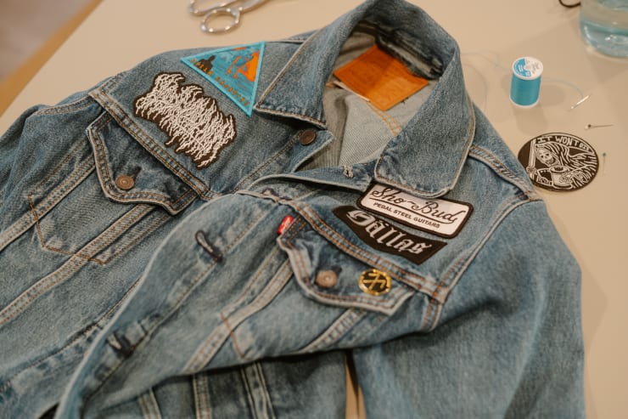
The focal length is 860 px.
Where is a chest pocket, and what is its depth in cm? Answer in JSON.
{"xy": [104, 196], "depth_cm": 74.1}
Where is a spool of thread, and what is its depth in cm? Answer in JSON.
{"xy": [525, 82], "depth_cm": 77.7}
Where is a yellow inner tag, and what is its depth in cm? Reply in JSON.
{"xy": [380, 78], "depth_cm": 79.1}
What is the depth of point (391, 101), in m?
0.776
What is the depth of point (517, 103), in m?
0.801
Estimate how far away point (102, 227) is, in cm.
72.8
